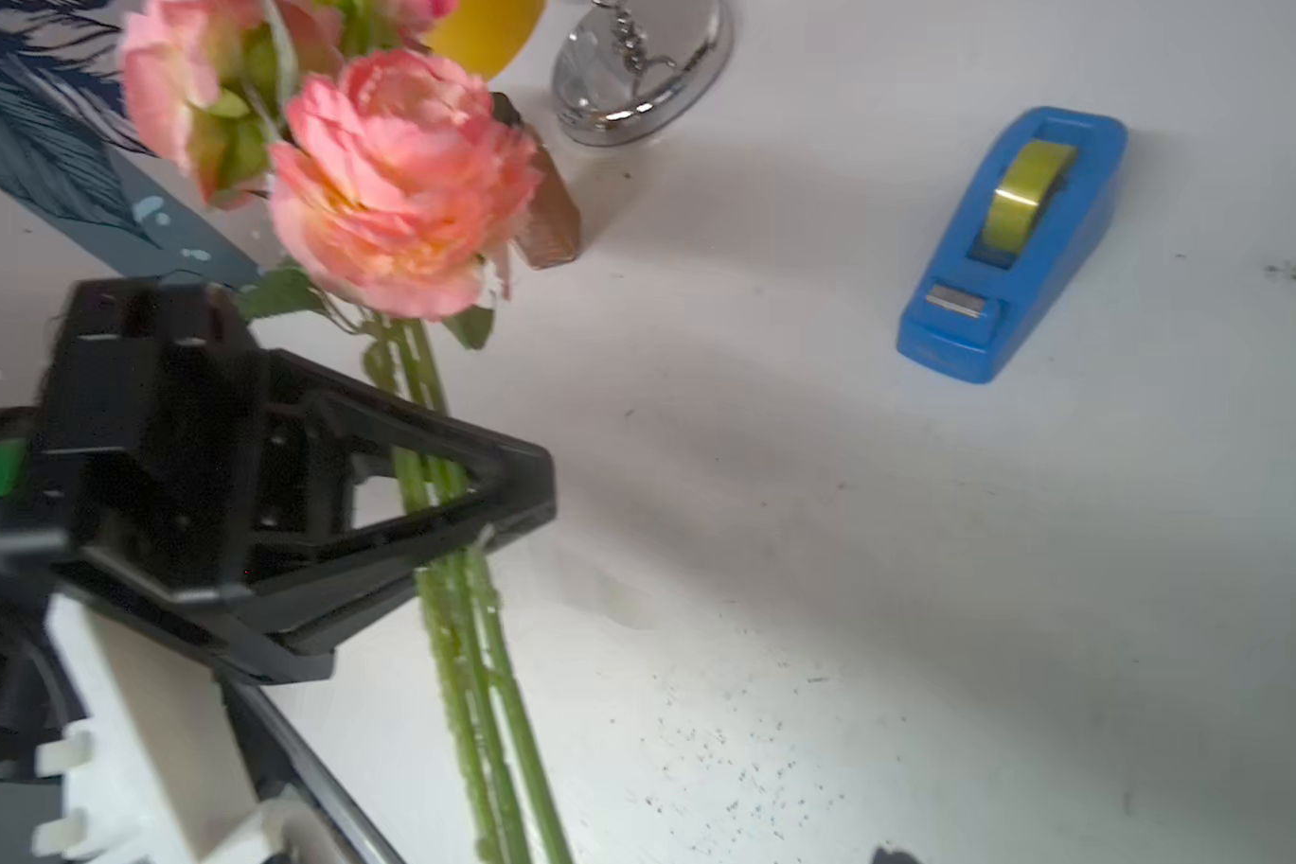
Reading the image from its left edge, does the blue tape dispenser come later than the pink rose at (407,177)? yes
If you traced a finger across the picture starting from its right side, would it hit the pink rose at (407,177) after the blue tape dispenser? yes
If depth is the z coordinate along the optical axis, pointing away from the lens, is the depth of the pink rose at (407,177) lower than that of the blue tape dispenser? yes
